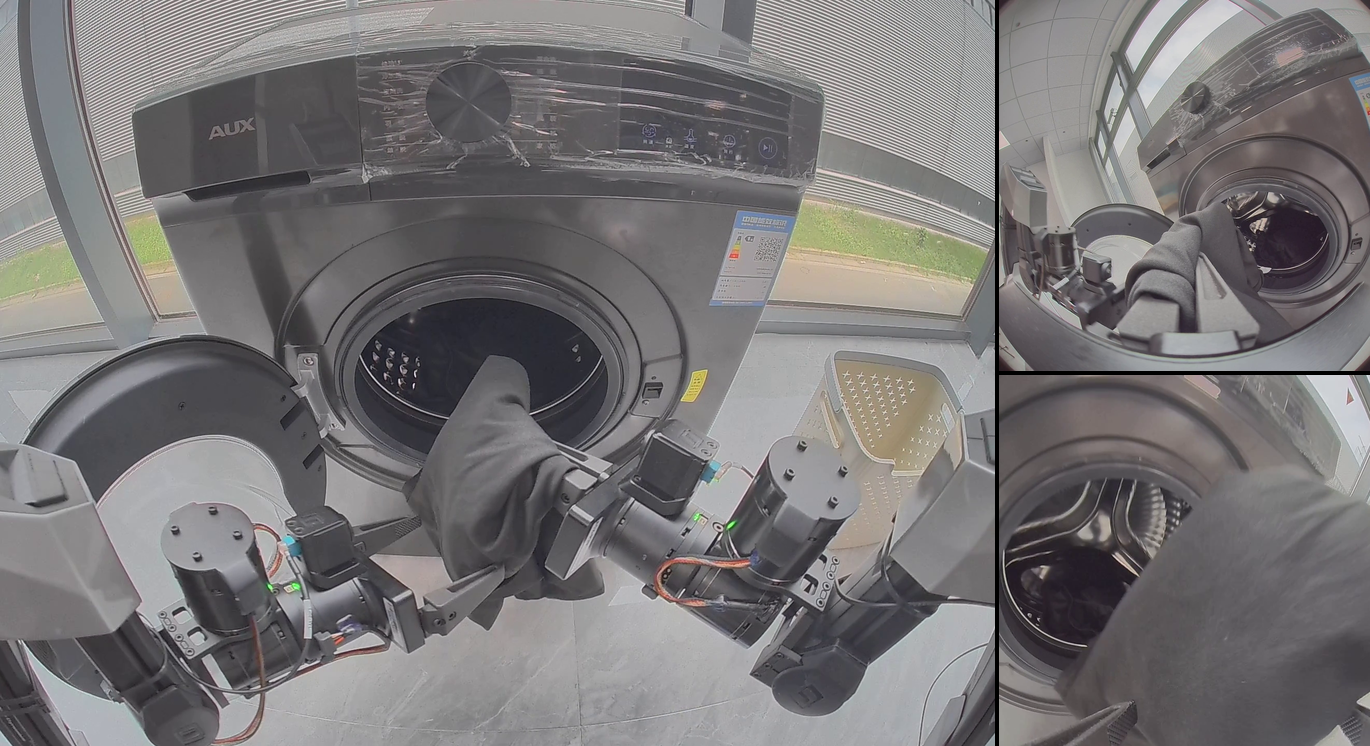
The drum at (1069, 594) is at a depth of 15.9 inches.
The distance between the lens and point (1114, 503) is 18.4 inches.
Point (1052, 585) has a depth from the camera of 16.5 inches.
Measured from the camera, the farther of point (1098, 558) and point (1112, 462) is point (1098, 558).
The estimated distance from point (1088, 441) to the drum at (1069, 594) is 12.4 inches.
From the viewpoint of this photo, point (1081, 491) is 16.9 inches away.
